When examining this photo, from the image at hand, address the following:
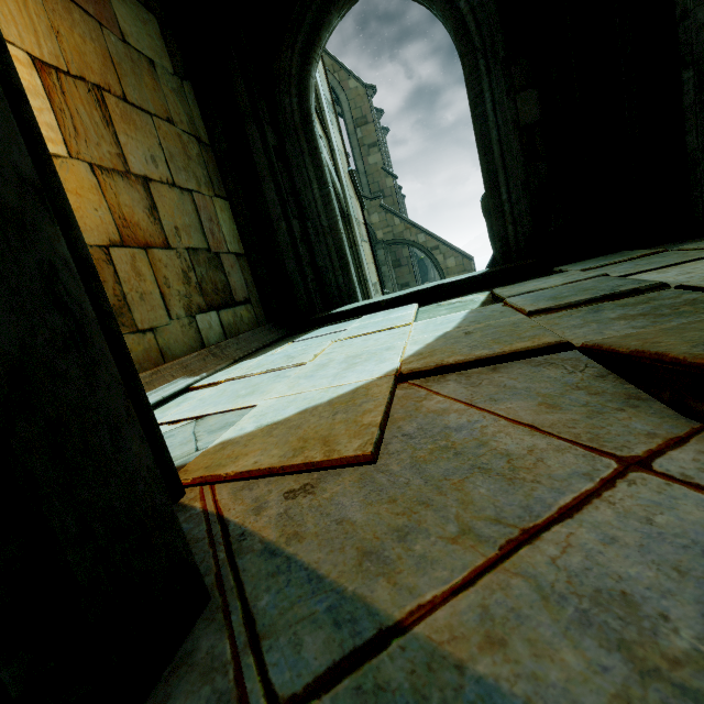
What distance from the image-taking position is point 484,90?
4949 mm

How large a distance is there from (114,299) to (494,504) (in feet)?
10.6

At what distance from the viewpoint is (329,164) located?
850cm

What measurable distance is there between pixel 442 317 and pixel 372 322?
3.53ft

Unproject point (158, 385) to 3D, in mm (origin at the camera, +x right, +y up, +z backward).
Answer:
(-1623, -282, -2959)

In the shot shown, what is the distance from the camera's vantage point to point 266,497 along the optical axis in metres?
1.05

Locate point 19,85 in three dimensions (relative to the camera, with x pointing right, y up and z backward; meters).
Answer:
(-0.90, 0.72, -0.95)

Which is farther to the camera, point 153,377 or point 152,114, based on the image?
point 152,114

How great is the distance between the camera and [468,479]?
2.89ft

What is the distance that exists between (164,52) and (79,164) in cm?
256

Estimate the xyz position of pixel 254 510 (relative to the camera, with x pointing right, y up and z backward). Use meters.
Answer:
(-0.28, -0.45, -1.00)

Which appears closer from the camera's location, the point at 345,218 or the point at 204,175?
the point at 204,175

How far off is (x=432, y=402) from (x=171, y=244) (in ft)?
11.4

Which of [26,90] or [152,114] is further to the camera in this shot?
[152,114]

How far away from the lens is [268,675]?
54 centimetres

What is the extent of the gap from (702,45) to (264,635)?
5.59 m

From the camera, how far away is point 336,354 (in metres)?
2.87

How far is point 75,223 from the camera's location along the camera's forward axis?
103 centimetres

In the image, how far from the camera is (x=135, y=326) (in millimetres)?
3078

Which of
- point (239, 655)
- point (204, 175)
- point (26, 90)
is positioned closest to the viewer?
point (239, 655)

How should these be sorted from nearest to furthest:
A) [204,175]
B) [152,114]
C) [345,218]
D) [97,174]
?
[97,174] → [152,114] → [204,175] → [345,218]

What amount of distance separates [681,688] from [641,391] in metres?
0.87

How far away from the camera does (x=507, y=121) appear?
4945 millimetres
